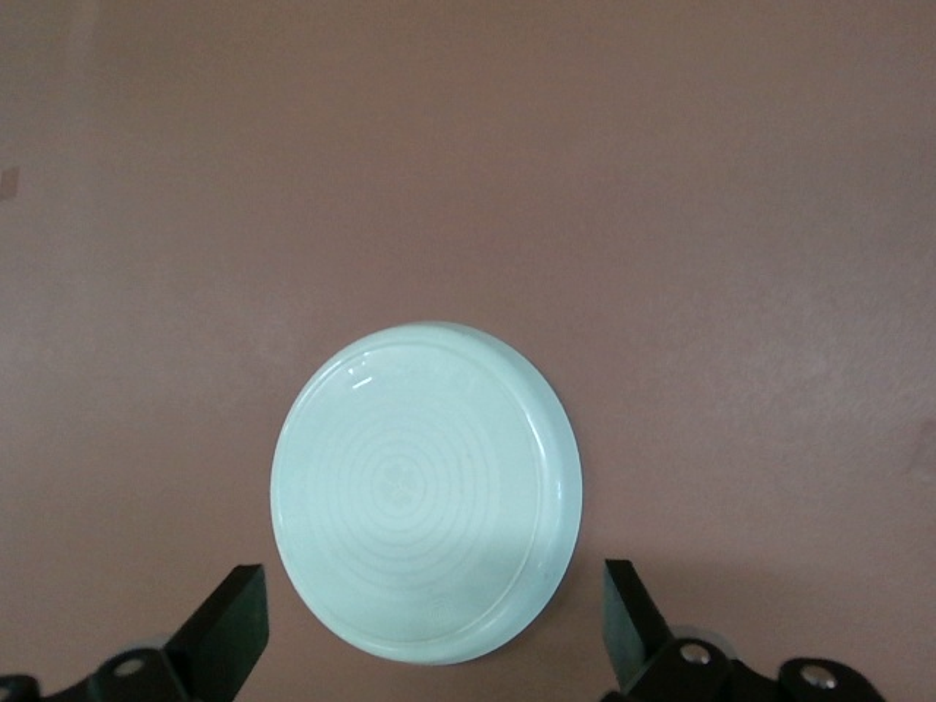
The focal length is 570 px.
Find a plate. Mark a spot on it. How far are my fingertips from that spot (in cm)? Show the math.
Where the fingertips would meet: at (437, 571), depth ≈ 16.4 cm
Plate: at (427, 481), depth ≈ 27.9 cm
Forward = object depth − fingertip depth = 27.9 − 16.4 = 11.5 cm
Right of the fingertips ≈ -1.2 cm
Down from the fingertips ≈ -0.1 cm
Total distance = √(forward² + right² + down²) = √(11.5² + (-1.2)² + (-0.1)²) = 11.6 cm
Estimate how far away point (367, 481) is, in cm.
29.3
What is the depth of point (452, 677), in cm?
28.1
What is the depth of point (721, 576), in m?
0.247
